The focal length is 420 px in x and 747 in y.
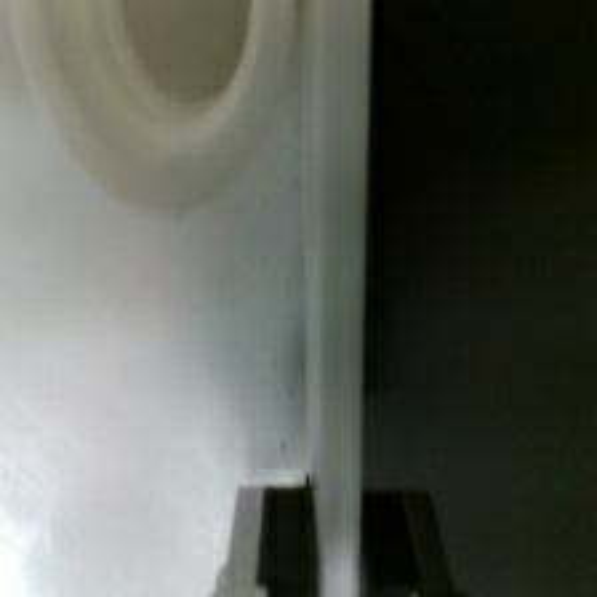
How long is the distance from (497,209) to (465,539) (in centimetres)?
5.8

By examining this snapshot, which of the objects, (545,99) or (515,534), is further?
(515,534)

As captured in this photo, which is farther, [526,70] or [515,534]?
[515,534]

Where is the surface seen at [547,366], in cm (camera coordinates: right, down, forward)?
(7.0, 1.2, 12.0)

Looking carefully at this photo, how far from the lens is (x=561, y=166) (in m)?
0.110

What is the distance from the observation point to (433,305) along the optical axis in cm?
11.4

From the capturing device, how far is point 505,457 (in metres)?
0.125

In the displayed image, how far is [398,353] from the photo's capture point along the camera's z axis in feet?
0.378

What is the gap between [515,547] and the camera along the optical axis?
0.132 m

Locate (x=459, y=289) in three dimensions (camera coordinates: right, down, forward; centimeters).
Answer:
(4.2, -0.1, 11.4)

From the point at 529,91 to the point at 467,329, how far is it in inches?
1.46

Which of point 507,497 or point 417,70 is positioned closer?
point 417,70

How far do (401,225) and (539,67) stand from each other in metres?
0.040

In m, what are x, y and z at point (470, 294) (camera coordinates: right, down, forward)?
(0.045, 0.000, 0.114)

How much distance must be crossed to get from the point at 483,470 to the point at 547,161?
5.2 cm

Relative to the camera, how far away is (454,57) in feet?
0.336

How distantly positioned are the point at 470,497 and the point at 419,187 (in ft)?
0.185

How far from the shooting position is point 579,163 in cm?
11.0

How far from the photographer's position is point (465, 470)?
12.4cm

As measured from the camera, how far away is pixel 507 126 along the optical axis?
10.7 cm

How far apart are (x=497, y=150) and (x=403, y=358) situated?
1.51 inches
